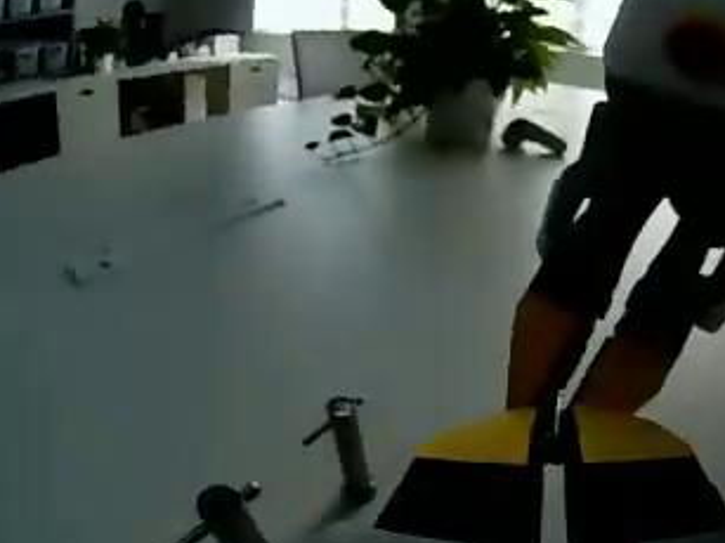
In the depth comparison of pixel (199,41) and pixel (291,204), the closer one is pixel (291,204).
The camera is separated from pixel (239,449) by 0.28 m.
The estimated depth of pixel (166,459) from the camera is 0.27 m.
